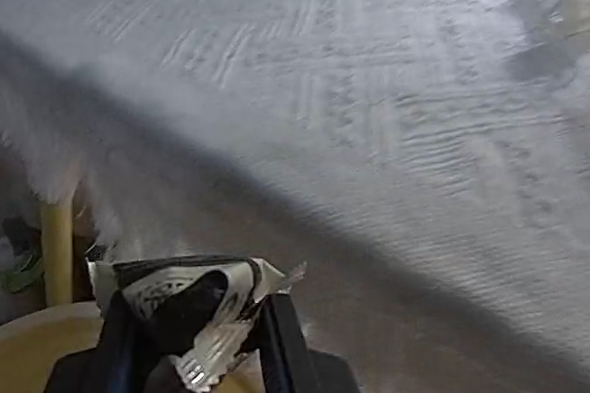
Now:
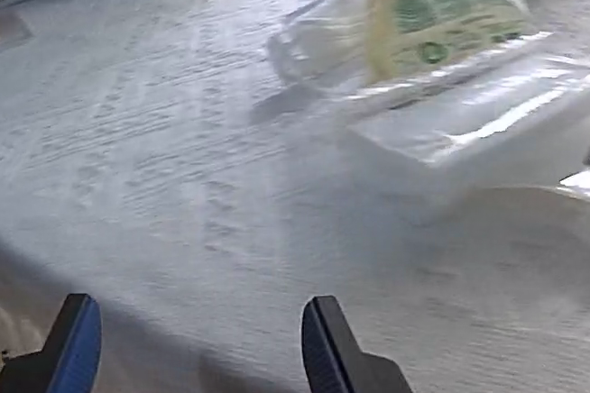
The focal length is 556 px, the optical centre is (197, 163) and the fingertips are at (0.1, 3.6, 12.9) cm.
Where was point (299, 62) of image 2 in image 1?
[554, 24]
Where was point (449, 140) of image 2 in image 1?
out of view
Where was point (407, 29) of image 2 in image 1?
out of view
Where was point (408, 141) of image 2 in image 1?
out of view
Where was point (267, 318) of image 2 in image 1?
out of view
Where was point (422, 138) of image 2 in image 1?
out of view
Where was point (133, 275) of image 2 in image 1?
[456, 246]
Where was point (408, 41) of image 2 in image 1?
out of view
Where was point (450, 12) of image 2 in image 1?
out of view
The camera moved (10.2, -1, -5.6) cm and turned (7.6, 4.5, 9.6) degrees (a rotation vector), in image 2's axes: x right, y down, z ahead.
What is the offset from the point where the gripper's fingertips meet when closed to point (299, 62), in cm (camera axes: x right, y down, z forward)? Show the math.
Match in image 1: (554, 24)
Lens distortion: too large to triangulate
Depth by eye ≈ 34.5 cm
Right of the camera ≈ 6.5 cm
Down from the camera ≈ -6.4 cm
From the fingertips = (right, down, depth) − fingertips = (6.5, -6.4, 34.5) − (0.1, 3.6, 12.9) = (6.4, -10.0, 21.6) cm
Between the fingers? no
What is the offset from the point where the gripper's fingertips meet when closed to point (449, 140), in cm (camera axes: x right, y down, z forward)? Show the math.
Match in image 1: out of view, so can't triangulate
Depth by eye ≈ 19.2 cm
Right of the camera ≈ 9.4 cm
Down from the camera ≈ -0.9 cm
From the fingertips = (right, down, depth) − fingertips = (9.4, -0.9, 19.2) − (0.1, 3.6, 12.9) = (9.3, -4.5, 6.3) cm
Between the fingers? no
